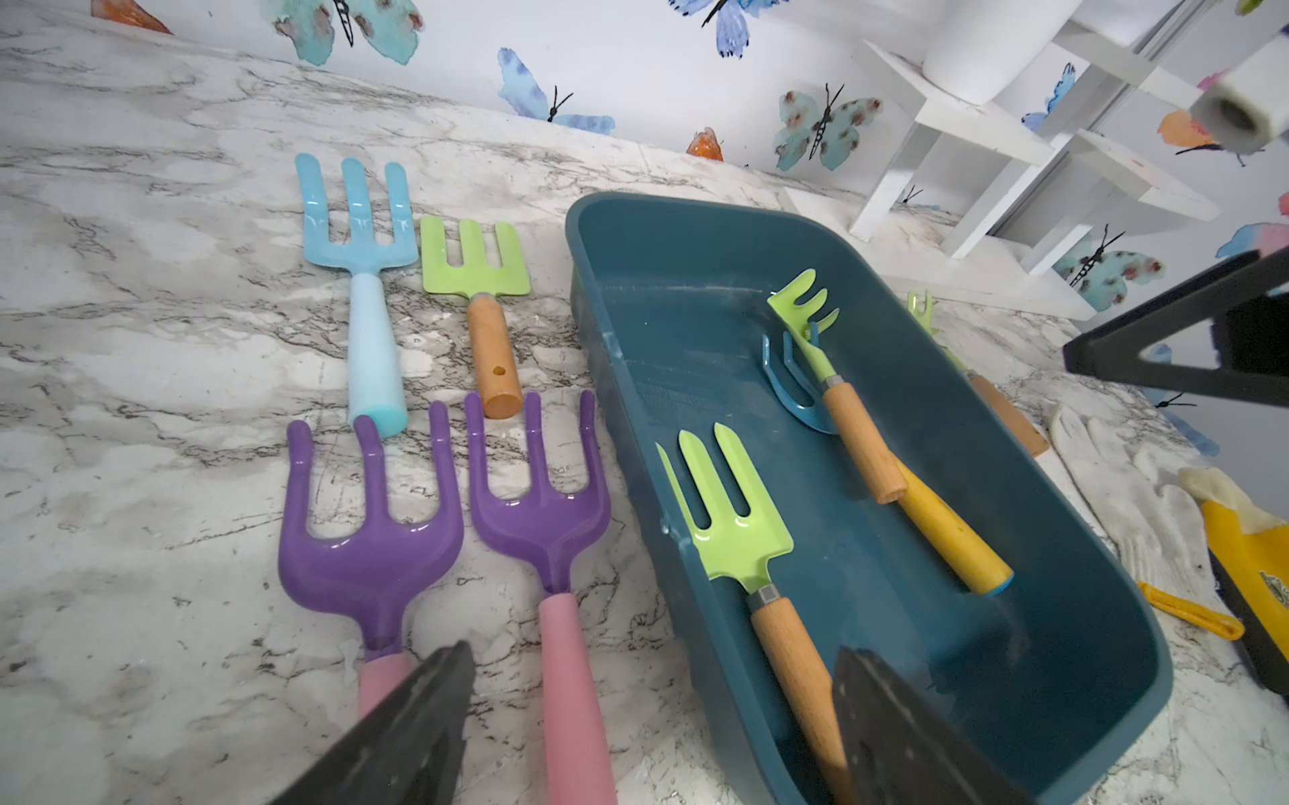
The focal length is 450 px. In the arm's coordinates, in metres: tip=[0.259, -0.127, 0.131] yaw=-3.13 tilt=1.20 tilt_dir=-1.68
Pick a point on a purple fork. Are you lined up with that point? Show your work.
Purple fork: pixel (360, 577)
Where the gripper would land if it went straight down: (571, 737)
Gap right in the picture: about -0.092 m
Gap up in the picture: about 0.049 m
Picture right, in the arm's axes = (cos(yaw), sin(yaw)) = (cos(-3.13), sin(-3.13)) = (-1.000, -0.012)
Picture up, in the arm's axes = (-sin(yaw), cos(yaw)) = (0.012, -1.000)
Move = gap right * picture right + gap up * picture up = -0.092 * (-1.000, -0.012) + 0.049 * (0.012, -1.000) = (0.093, -0.048) m
Target = tip + move = (0.259, -0.127) + (0.093, -0.048) = (0.352, -0.175) m
Length of the move = sqrt(0.093^2 + (-0.048)^2) = 0.105 m
Lined up (within 0.02 m)? 0.105 >= 0.02, so no
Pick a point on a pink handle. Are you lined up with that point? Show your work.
Pink handle: pixel (579, 769)
Where the gripper would land if it went straight down: (571, 737)
Gap right in the picture: about 0.004 m
Gap up in the picture: about -0.009 m
Picture right, in the arm's axes = (cos(yaw), sin(yaw)) = (cos(-3.13), sin(-3.13)) = (-1.000, -0.012)
Picture up, in the arm's axes = (-sin(yaw), cos(yaw)) = (0.012, -1.000)
Move = gap right * picture right + gap up * picture up = 0.004 * (-1.000, -0.012) + (-0.009) * (0.012, -1.000) = (-0.004, 0.009) m
Target = tip + move = (0.259, -0.127) + (-0.004, 0.009) = (0.255, -0.118) m
Length of the move = sqrt((-0.004)^2 + 0.009^2) = 0.010 m
Lined up (within 0.02 m)? 0.010 < 0.02, so yes
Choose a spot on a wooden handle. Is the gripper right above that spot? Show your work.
Wooden handle: pixel (866, 445)
Where the gripper would land if it went straight down: (571, 737)
Gap right in the picture: about 0.170 m
Gap up in the picture: about 0.150 m
Picture right, in the arm's axes = (cos(yaw), sin(yaw)) = (cos(-3.13), sin(-3.13)) = (-1.000, -0.012)
Picture up, in the arm's axes = (-sin(yaw), cos(yaw)) = (0.012, -1.000)
Move = gap right * picture right + gap up * picture up = 0.170 * (-1.000, -0.012) + 0.150 * (0.012, -1.000) = (-0.168, -0.152) m
Target = tip + move = (0.259, -0.127) + (-0.168, -0.152) = (0.091, -0.279) m
Length of the move = sqrt((-0.168)^2 + (-0.152)^2) = 0.227 m
Lined up (within 0.02 m)? 0.227 >= 0.02, so no
